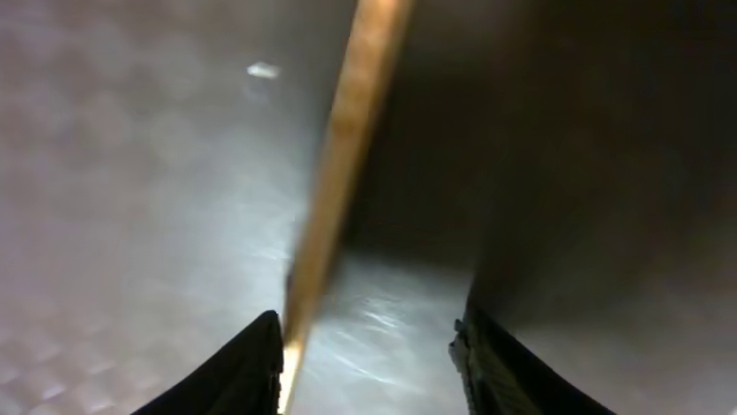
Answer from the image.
Question: What's the planar correction from the current tool axis to the thin pale wooden chopstick near (344,137)? A rough figure will do. Answer in a sentence.
Answer: The end effector points straight at the thin pale wooden chopstick near (344,137) after shifting 0cm to the left and 5cm up.

Question: camera to the thin pale wooden chopstick near (344,137) distance pls
A rough figure will do. Answer in a sentence.
Answer: The camera sees the thin pale wooden chopstick near (344,137) at a depth of 9cm.

